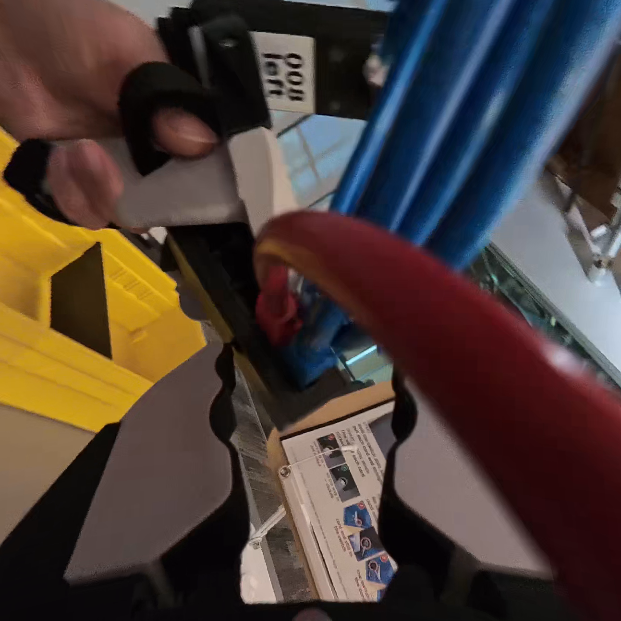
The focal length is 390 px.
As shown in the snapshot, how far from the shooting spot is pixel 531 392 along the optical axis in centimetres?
3.2

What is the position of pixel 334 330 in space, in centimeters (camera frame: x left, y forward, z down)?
(-0.6, 9.5, 0.6)

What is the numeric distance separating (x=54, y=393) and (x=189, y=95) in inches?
11.50

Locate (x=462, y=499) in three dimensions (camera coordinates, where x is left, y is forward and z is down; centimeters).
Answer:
(-2.9, 6.7, 3.6)

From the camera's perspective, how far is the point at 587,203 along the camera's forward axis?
315.1cm

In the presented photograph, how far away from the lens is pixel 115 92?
0.563 ft

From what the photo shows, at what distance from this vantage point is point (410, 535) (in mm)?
63

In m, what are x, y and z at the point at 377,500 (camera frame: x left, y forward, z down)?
(-0.078, 0.413, 0.221)

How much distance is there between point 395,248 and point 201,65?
0.17 meters

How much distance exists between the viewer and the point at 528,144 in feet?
0.19

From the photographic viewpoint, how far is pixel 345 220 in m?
0.05

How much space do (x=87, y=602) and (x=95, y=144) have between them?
6.64 inches

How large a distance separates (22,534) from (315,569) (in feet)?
1.22

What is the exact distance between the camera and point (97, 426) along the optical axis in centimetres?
38.2

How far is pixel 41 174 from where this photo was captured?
0.585ft

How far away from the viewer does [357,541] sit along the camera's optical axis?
0.38 m
